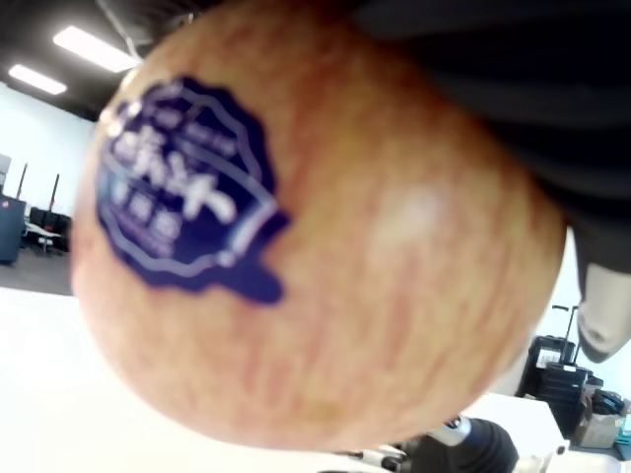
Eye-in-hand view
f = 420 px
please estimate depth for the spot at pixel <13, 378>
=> about 258 millimetres
